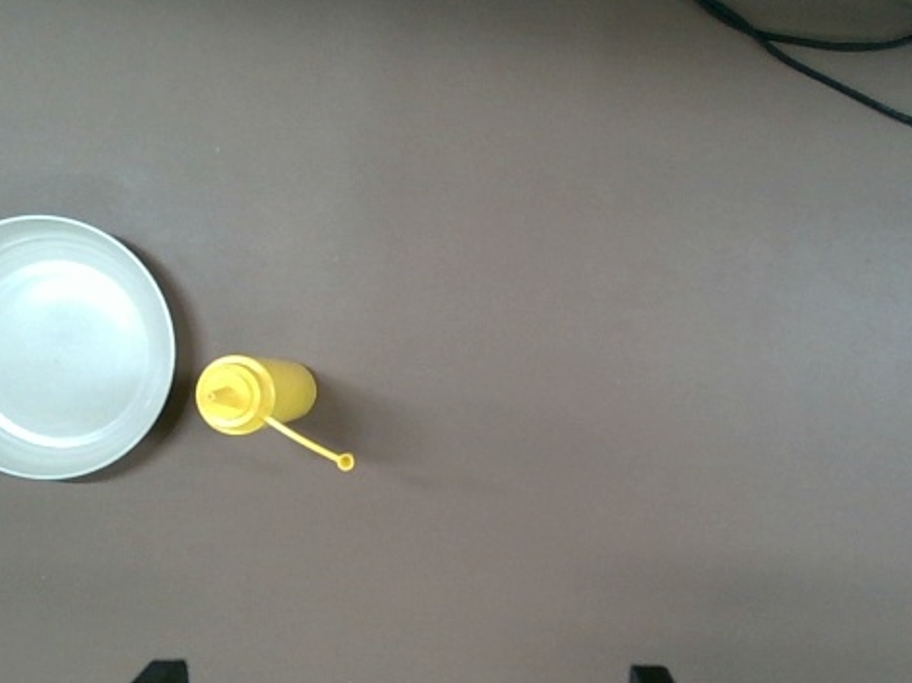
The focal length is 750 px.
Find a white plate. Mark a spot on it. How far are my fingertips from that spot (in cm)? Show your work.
Where the fingertips would meet: pixel (415, 681), depth ≈ 16.4 cm
White plate: pixel (43, 338), depth ≈ 58.0 cm
Ahead = object depth − fingertip depth = 58.0 − 16.4 = 41.6 cm
Right of the fingertips ≈ -31.6 cm
Down from the fingertips ≈ -11.4 cm
Straight-line distance = √(ahead² + right² + down²) = √(41.6² + (-31.6)² + (-11.4)²) = 53.5 cm
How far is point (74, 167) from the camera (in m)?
0.580
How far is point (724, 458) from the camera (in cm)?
59.4
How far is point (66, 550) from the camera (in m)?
0.595
